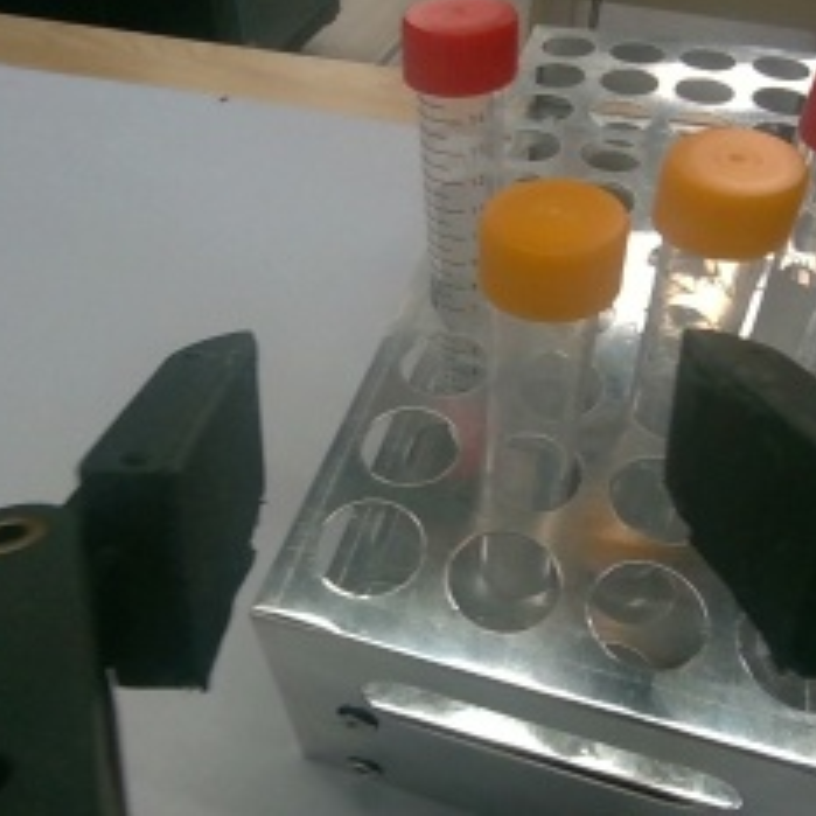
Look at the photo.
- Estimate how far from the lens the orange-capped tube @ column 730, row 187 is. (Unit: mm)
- Close to 107 mm.
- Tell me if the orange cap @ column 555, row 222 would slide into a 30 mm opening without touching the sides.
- yes
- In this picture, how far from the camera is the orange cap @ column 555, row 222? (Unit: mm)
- 102 mm or so.
